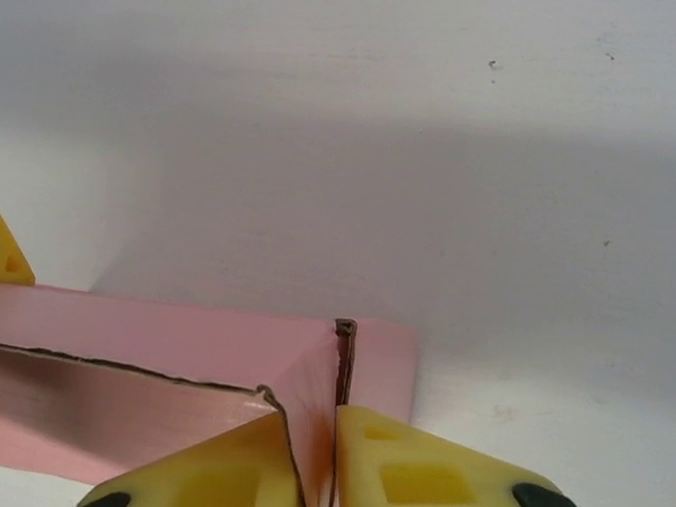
measured depth of point <624, 186> (centimeters):
19
depth gap point <271, 140> vs point <498, 299> (centimeters):
3
camera range to point <304, 463> (centimeters):
8
est. distance point <446, 431> to point <304, 463> (centimeters):
12
camera-to-point <667, 23> distance (centimeters):
20
range point <271, 140> to point <510, 278> (centimeters):
11
